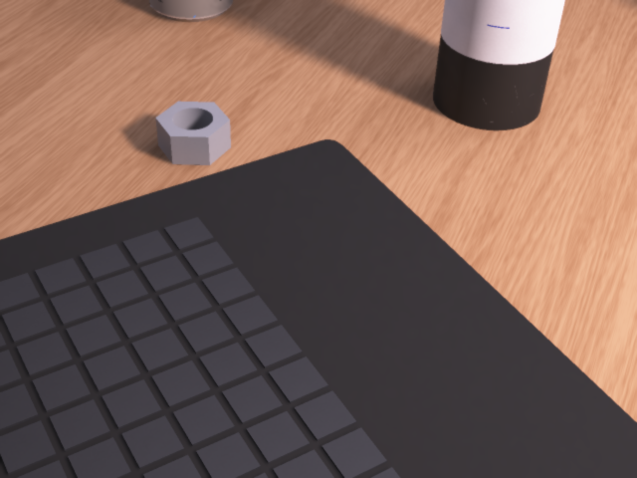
Give your best guess for how wide the nut is. Answer: About 3.6 cm.
What is the depth value of the nut? Answer: Roughly 44.7 cm from the viewpoint.
